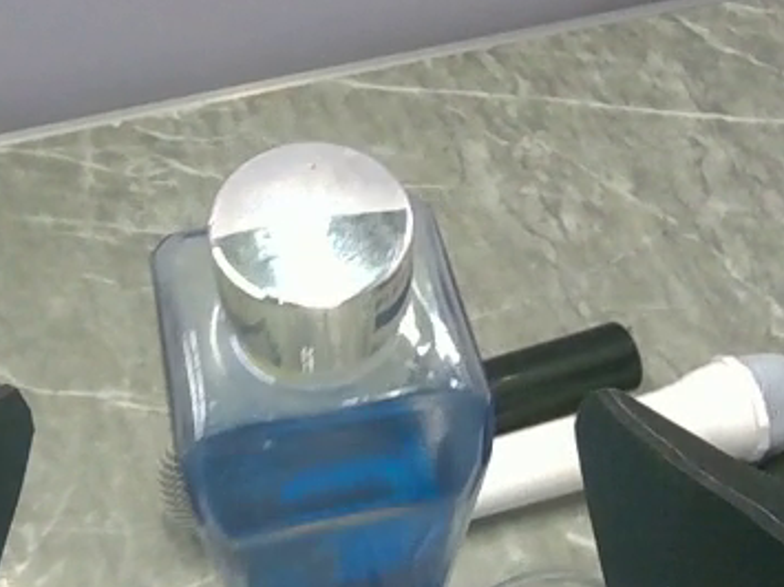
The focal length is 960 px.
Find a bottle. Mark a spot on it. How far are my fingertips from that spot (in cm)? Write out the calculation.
Where the fingertips would meet: pixel (296, 412), depth ≈ 14.9 cm
Bottle: pixel (319, 351), depth ≈ 16.0 cm
Ahead = object depth - fingertip depth = 16.0 - 14.9 = 1.1 cm
Right of the fingertips ≈ 0.3 cm
Down from the fingertips ≈ -0.9 cm
Straight-line distance = √(ahead² + right² + down²) = √(1.1² + 0.3² + (-0.9)²) = 1.5 cm
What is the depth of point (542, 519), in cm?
44.7
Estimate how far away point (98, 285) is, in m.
0.521
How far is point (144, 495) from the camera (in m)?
0.456
